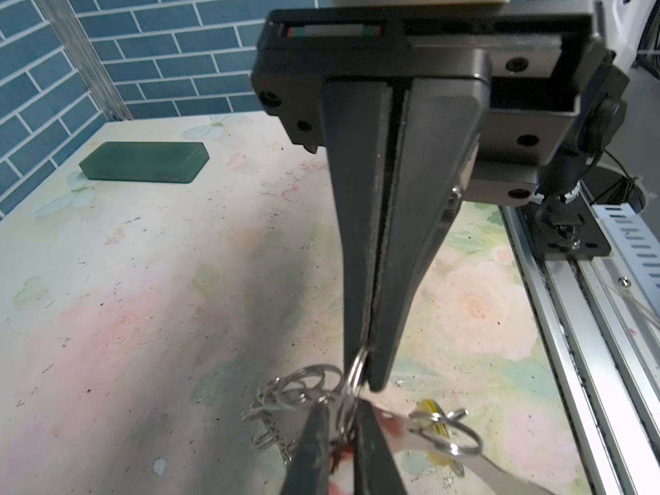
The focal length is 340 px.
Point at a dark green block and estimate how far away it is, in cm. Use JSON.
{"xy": [122, 161], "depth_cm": 54.0}
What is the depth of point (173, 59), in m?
0.669
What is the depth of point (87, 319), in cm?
36.9
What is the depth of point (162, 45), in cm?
65.4
